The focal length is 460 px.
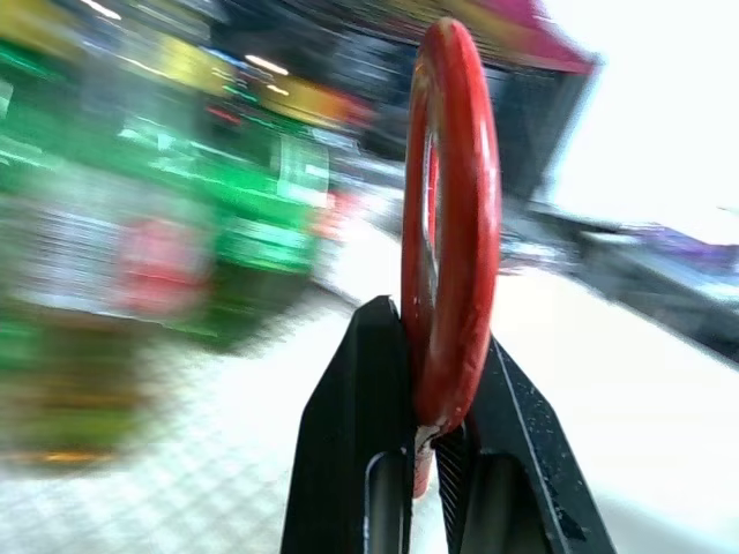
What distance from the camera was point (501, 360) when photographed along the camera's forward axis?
0.073 meters

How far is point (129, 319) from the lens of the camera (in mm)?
149

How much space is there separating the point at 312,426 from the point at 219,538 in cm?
13.5

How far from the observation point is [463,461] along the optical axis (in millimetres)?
63

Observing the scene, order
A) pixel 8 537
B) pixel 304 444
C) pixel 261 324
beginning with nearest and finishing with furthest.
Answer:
pixel 304 444 → pixel 8 537 → pixel 261 324

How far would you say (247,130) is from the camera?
0.223 m

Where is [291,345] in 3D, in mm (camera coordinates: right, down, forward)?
(-52, 43, 298)

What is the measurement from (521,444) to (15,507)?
0.576 ft

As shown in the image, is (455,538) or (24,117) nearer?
(455,538)

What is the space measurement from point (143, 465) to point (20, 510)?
0.133 ft

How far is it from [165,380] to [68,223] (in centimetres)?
11.8

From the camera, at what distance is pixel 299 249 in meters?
0.250

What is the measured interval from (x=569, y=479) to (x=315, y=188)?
0.209 metres

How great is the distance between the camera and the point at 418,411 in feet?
0.210

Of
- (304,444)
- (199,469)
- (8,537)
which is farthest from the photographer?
(199,469)

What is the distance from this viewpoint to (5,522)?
147mm

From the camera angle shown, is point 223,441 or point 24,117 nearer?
point 24,117

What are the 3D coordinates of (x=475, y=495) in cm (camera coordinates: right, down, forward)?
(1.4, 3.0, 6.3)

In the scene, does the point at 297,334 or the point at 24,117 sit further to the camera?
the point at 297,334

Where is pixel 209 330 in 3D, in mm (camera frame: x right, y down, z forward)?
(-92, 29, 259)

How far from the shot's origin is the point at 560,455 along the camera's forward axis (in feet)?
0.201

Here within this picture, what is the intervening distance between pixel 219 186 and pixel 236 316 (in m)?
0.076

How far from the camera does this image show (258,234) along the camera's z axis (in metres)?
0.229
